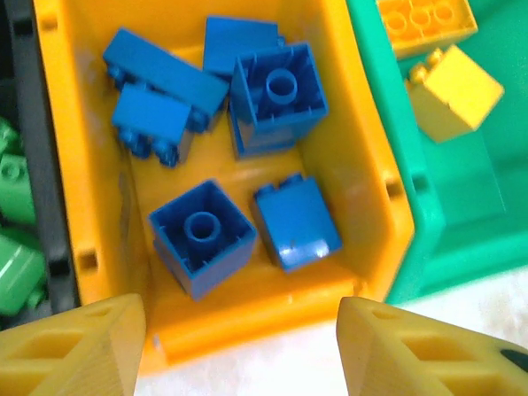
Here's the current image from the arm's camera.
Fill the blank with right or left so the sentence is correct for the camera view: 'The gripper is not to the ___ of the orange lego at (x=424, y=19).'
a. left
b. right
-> b. right
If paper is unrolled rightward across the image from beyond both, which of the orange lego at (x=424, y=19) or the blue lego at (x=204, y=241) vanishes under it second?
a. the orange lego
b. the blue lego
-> a. the orange lego
